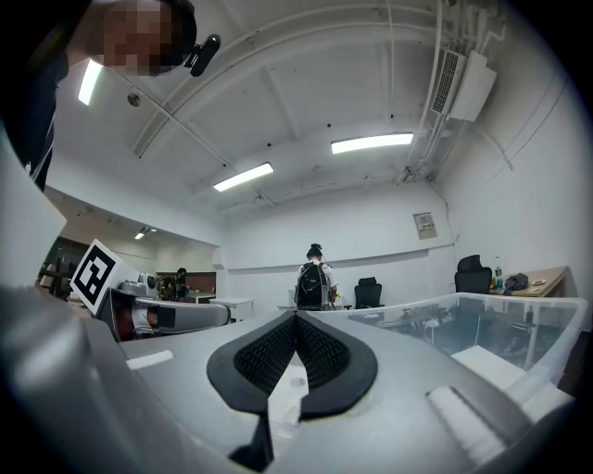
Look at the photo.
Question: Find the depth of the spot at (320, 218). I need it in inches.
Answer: Depth: 123.8in.

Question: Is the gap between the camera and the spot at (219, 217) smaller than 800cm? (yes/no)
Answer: Yes

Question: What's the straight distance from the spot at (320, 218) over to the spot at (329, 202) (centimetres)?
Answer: My estimate is 46.4cm.

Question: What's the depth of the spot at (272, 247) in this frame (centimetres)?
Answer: The spot at (272, 247) sits about 337.5cm away.

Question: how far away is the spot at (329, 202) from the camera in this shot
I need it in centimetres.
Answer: Roughly 316.2cm.

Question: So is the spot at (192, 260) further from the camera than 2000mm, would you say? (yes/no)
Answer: Yes

